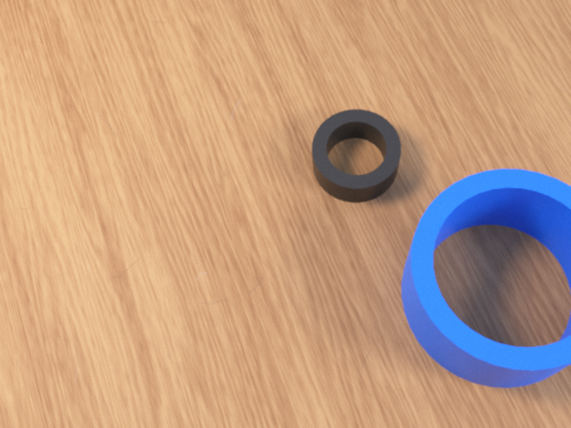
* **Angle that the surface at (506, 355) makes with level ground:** 0°
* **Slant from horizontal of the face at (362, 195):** 90°
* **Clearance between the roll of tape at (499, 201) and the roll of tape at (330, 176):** 3 centimetres
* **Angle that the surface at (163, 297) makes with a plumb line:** 90°
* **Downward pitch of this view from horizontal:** 68°
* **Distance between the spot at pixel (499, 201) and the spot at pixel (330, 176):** 9 centimetres
